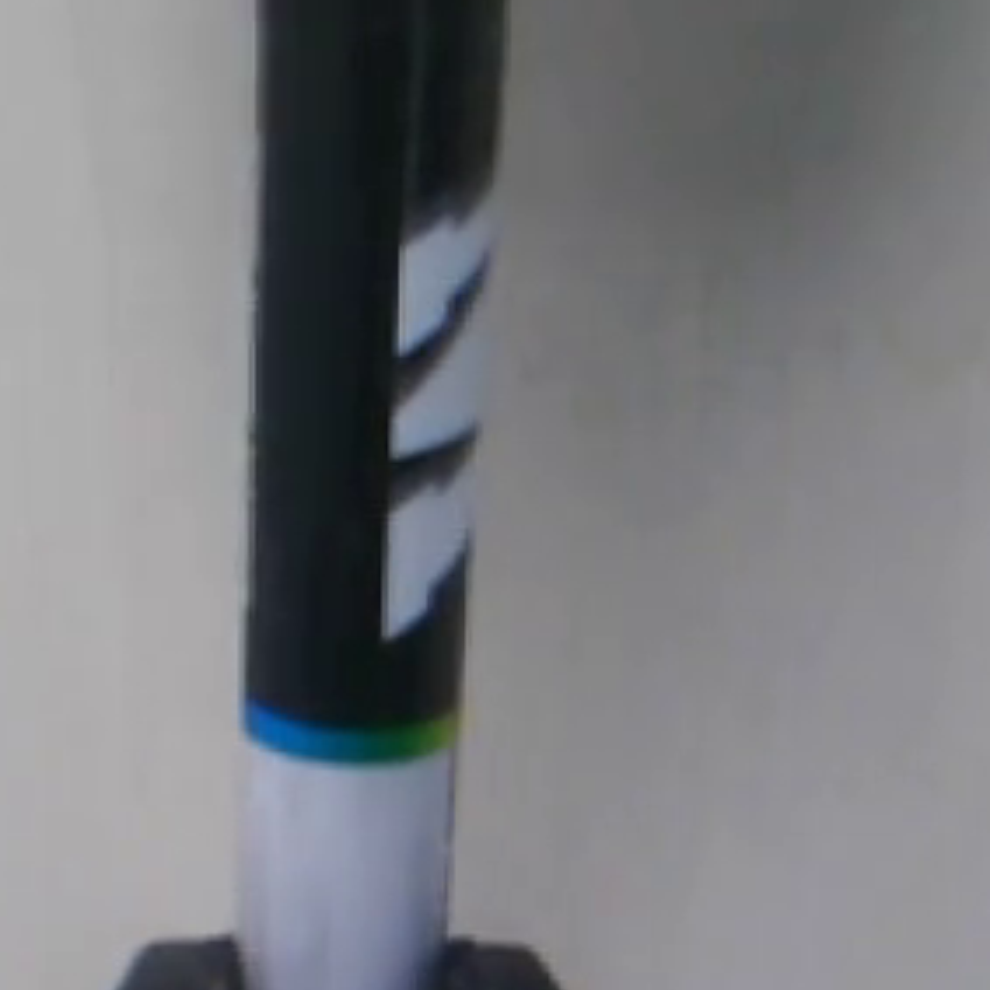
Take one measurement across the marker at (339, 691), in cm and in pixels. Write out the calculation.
Physical size ~ 1.4 cm
Edge pixels: (245, 689), (462, 694)
Size in pixels = sqrt((462 - 245)**2 + (694 - 689)**2) = 217 px
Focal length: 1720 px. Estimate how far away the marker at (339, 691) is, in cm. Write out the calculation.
Distance = focal length * physical size / size in pixels = 1720 * 1.4 / 217 = 11.1 cm
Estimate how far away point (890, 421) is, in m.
0.14
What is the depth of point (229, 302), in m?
0.16
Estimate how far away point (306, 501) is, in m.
0.10
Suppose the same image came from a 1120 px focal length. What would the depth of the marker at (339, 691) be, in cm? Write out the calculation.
Distance = focal length * physical size / size in pixels = 1120 * 1.4 / 217 = 7.2 cm
